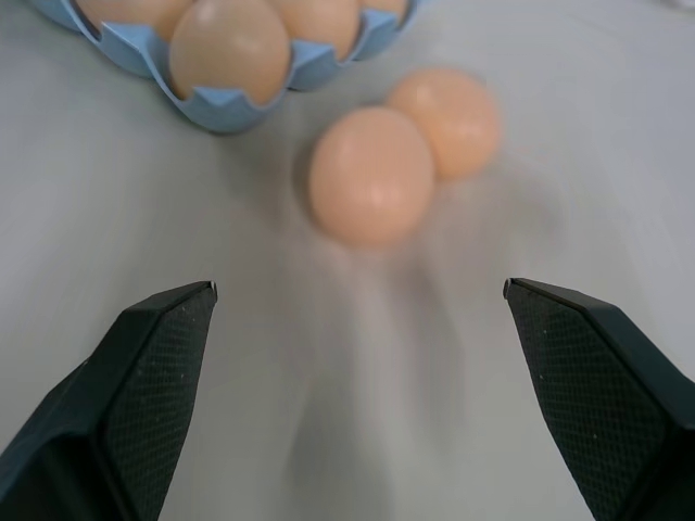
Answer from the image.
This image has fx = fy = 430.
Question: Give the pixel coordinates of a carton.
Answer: x=223, y=110

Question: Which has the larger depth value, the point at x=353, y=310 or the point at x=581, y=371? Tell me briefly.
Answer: Looks like the point at x=353, y=310.

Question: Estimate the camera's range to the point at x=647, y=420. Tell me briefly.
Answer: I'd say 5.9 centimetres.

